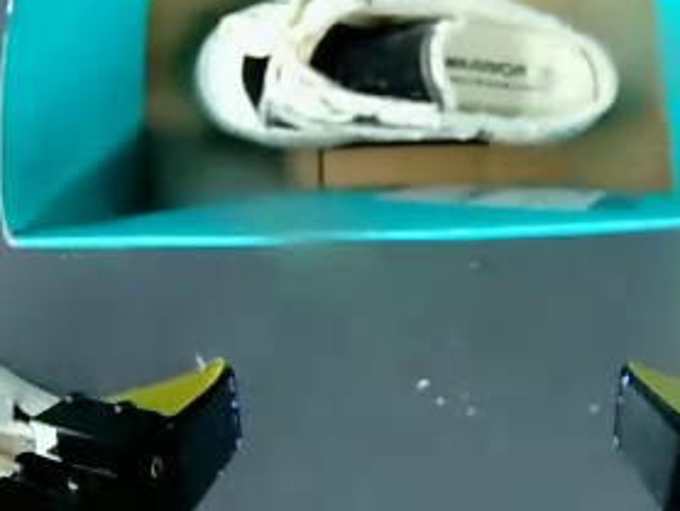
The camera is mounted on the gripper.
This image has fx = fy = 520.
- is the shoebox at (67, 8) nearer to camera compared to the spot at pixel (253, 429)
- yep
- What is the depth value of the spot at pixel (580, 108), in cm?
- around 27.3 cm
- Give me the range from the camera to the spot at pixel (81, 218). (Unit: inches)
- around 11.5 in
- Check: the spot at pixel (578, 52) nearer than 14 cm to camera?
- nope
